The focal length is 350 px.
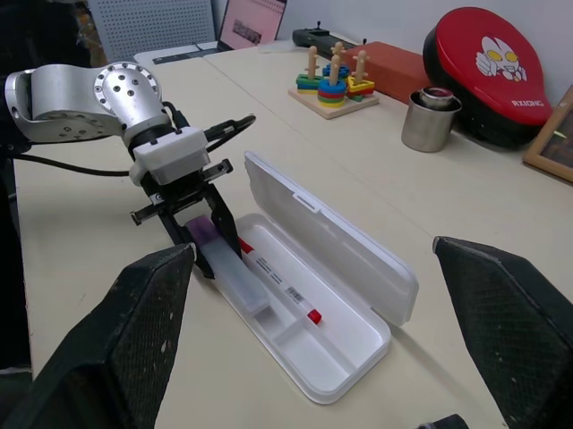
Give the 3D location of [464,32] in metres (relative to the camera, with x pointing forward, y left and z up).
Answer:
(0.551, -0.289, 0.291)

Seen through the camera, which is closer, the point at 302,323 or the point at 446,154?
the point at 302,323

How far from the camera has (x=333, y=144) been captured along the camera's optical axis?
55.2 centimetres

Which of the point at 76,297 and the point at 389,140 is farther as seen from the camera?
the point at 389,140

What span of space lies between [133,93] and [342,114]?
16.07 inches

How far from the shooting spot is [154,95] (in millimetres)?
305

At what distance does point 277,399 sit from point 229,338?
0.065 m

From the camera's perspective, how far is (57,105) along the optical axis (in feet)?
0.917

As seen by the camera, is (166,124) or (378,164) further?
(378,164)

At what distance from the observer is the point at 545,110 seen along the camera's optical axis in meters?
0.538

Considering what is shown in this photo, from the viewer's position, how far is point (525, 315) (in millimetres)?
65

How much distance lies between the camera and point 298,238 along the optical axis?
353mm

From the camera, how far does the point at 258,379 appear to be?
0.278 m

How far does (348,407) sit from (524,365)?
230 mm

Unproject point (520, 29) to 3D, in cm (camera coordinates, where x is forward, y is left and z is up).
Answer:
(63.9, -43.8, 34.2)

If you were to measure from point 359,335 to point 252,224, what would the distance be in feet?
0.554

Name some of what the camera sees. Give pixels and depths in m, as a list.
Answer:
- red marker (280, 283): 0.338 m
- open pencil case (345, 370): 0.280 m

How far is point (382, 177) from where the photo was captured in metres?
0.493
